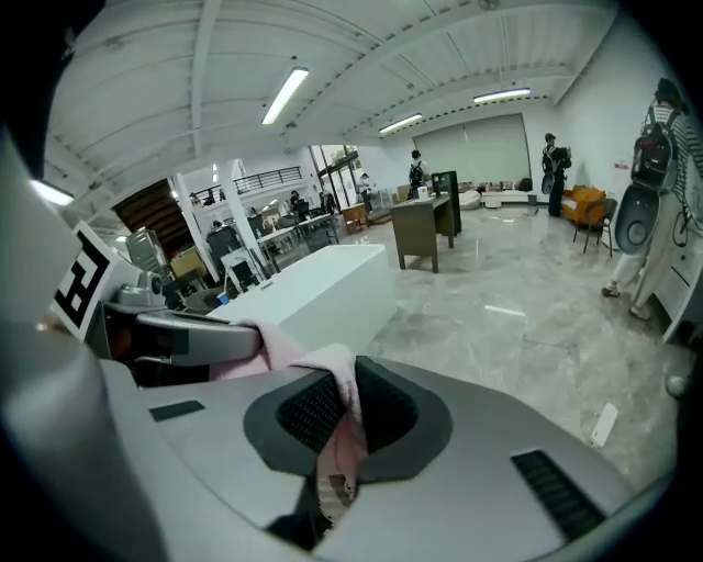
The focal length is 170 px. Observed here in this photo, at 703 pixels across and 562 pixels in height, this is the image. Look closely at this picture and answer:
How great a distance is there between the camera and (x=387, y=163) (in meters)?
5.02

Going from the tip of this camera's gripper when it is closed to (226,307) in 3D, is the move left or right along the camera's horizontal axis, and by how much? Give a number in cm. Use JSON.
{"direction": "left", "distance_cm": 89.9}

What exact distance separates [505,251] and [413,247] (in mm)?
1211

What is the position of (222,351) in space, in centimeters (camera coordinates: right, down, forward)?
(-8.8, 5.2, 9.0)

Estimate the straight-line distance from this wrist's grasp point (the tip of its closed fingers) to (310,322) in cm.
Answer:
71.6

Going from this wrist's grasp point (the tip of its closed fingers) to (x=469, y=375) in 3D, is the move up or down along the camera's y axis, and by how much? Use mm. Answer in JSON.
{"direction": "down", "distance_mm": 486}

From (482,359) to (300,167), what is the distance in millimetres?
6187

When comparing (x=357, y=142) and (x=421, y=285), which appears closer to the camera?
(x=421, y=285)

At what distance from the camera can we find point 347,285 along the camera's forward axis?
920mm

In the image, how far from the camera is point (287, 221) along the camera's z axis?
412.0cm

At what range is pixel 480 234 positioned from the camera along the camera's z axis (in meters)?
2.24

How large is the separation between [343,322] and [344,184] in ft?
17.64

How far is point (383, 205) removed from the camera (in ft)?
18.80

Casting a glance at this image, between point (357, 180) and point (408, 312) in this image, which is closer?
point (408, 312)

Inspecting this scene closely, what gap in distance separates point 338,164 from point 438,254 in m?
4.63

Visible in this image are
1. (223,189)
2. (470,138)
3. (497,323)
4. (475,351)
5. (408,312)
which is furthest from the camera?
(470,138)

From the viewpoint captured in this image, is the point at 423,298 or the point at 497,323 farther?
the point at 423,298

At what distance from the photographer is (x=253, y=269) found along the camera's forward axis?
107.49 inches

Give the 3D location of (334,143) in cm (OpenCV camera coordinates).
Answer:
(-50.7, -357.0, 382.5)

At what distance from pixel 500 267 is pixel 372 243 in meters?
2.32

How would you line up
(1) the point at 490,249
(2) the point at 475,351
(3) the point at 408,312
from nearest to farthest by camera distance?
(2) the point at 475,351 < (3) the point at 408,312 < (1) the point at 490,249

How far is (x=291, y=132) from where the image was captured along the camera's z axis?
2.95 meters

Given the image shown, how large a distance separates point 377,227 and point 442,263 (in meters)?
3.03

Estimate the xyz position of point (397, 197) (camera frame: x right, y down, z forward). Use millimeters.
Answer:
(1546, -2744, 5472)

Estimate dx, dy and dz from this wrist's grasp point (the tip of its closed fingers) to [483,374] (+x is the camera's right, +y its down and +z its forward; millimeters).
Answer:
(698, 478, 564)

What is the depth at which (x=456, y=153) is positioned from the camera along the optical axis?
374.5 centimetres

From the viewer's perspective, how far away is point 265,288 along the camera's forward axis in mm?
1185
